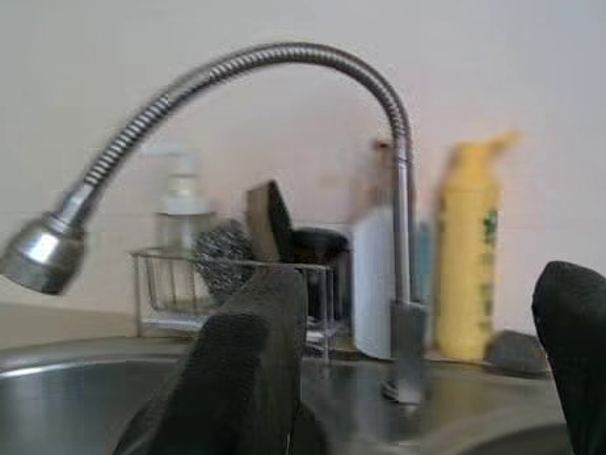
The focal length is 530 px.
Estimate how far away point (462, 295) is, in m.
0.452
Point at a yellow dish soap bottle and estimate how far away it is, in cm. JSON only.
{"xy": [470, 201], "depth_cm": 44.2}
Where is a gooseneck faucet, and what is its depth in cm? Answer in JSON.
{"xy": [41, 258], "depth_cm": 30.1}
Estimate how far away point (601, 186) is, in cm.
45.3
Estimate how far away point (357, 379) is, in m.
0.437
